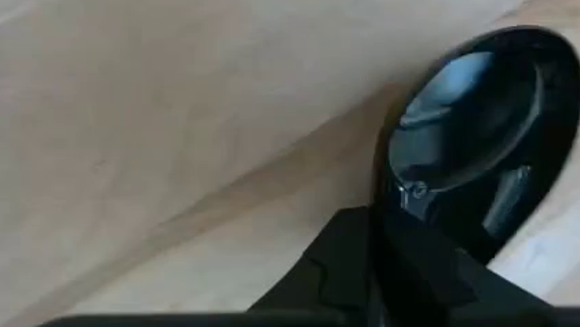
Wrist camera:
Prompt: Depth estimate for the teardrop plate @ 492,131, please. Measure in centimeters.
Response: 11.0 centimetres

Prompt: Estimate how far the spot at pixel 281,243 lies from the teardrop plate @ 492,131 in the physical scene. Measure in centimeters.
Response: 6.0 centimetres

Prompt: Report the depth value at the spot at pixel 88,233. Measure in centimeters.
Response: 9.3 centimetres

Prompt: How far does the spot at pixel 281,243 lie from the point of view of this shot in centimeters?
Response: 10.7 centimetres

